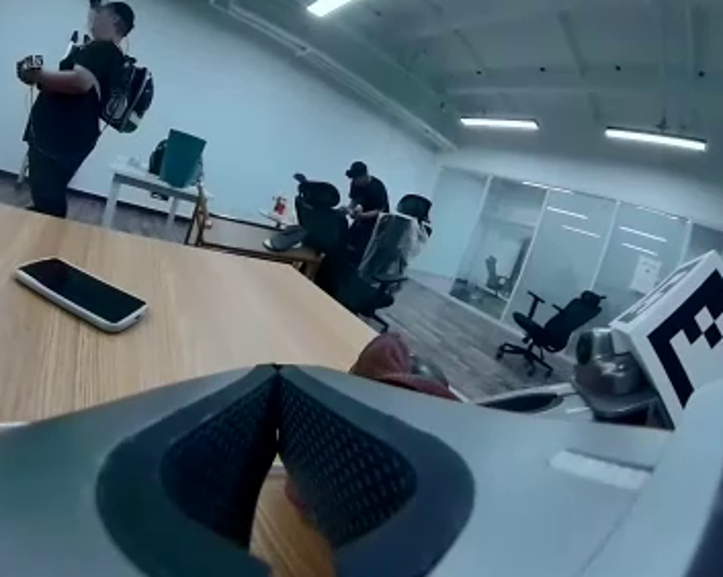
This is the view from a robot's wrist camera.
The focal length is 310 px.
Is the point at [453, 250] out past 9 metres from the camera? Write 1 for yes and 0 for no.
0
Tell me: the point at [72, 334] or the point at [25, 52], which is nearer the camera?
point at [72, 334]
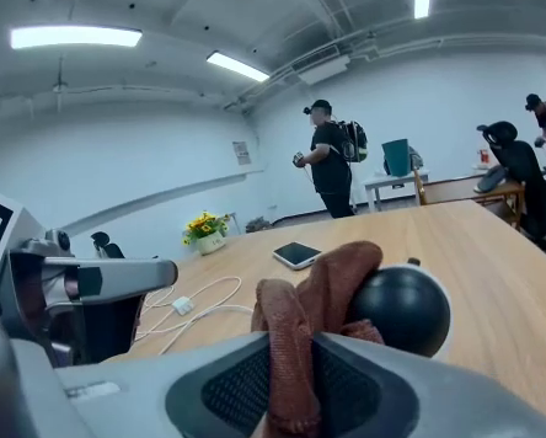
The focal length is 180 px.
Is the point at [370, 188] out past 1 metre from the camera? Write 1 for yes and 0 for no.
1
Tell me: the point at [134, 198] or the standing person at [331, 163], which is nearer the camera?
standing person at [331, 163]
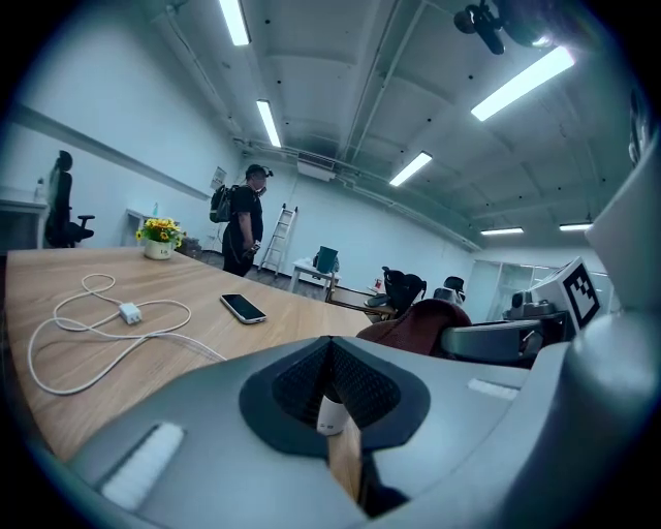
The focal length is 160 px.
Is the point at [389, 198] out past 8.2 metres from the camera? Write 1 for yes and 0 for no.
0
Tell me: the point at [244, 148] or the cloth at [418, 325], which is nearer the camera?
cloth at [418, 325]
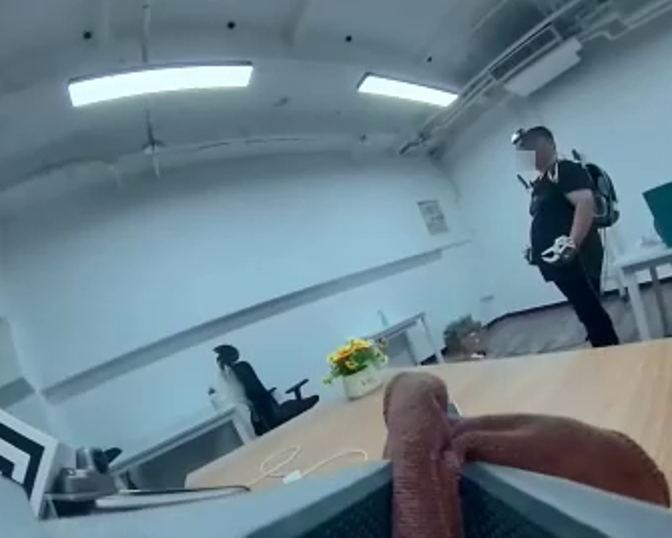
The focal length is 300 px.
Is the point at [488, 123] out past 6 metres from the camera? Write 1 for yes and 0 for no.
0
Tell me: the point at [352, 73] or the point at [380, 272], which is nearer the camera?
point at [352, 73]
